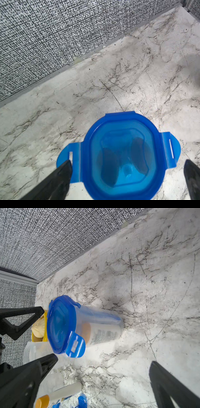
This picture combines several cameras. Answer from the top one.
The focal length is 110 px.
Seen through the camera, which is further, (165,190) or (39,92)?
(39,92)

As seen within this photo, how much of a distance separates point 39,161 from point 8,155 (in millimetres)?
59

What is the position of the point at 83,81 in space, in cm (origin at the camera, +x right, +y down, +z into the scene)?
(-3.8, -4.2, 29.6)

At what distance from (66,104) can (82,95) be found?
0.131 ft

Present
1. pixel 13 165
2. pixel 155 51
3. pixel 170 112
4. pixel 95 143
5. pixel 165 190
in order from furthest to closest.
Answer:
pixel 155 51
pixel 13 165
pixel 170 112
pixel 165 190
pixel 95 143

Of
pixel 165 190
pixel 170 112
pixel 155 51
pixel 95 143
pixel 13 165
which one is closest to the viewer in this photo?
pixel 95 143

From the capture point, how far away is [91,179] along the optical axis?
10.1 cm

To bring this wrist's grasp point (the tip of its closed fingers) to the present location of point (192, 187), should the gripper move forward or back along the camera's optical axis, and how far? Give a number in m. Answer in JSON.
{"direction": "back", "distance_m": 0.028}

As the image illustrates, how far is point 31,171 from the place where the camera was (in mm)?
251

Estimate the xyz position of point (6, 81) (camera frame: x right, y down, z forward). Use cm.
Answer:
(-20.5, -3.8, 31.1)

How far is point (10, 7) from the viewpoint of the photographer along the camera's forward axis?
220 millimetres

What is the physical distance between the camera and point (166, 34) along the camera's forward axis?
312 millimetres

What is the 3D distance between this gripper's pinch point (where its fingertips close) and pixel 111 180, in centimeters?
1.9

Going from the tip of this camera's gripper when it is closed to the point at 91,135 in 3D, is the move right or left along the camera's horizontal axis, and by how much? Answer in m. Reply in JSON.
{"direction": "left", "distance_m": 0.029}

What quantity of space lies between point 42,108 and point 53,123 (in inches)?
1.73

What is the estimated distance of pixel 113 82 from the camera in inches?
11.13

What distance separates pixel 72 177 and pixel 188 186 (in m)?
0.092

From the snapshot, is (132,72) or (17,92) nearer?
(132,72)

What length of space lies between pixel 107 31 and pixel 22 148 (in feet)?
1.069

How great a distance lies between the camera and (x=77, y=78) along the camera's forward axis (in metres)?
0.301

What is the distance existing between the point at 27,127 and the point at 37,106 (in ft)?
0.147

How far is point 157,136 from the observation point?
99 mm

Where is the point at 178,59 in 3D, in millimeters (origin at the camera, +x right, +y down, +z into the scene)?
(222, -109, 278)

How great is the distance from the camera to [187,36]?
29.9cm

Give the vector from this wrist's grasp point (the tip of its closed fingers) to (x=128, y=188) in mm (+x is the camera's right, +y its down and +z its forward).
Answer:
(3, 21, 2)

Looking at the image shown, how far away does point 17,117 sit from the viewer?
0.290 metres
